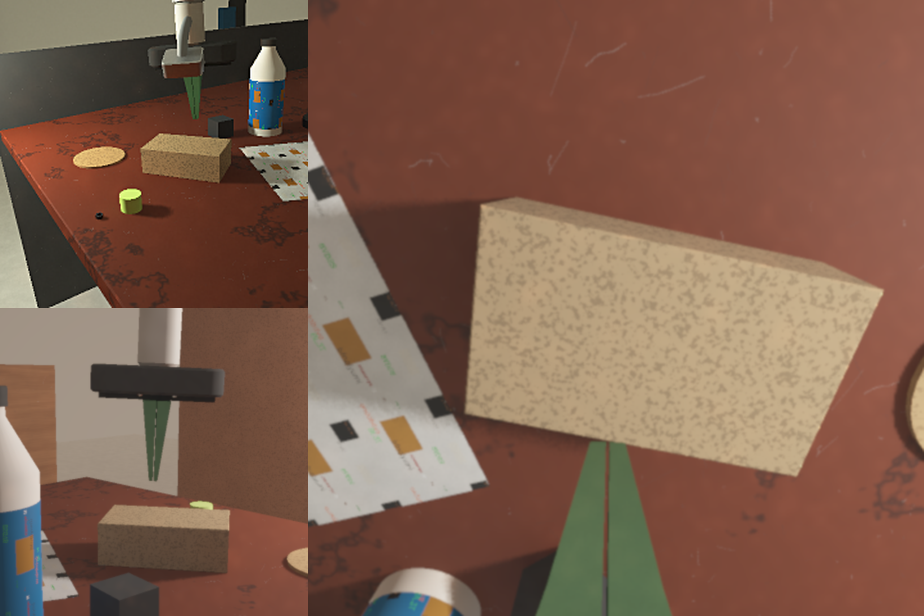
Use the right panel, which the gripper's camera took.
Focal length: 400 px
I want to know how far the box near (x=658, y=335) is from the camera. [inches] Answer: 5.4
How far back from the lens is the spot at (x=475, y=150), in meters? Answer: 0.164
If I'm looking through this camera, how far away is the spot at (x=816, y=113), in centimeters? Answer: 15.7
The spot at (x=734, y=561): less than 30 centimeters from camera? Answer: yes
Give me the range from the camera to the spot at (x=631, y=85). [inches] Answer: 6.1
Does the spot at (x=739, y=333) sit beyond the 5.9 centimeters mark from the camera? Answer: yes
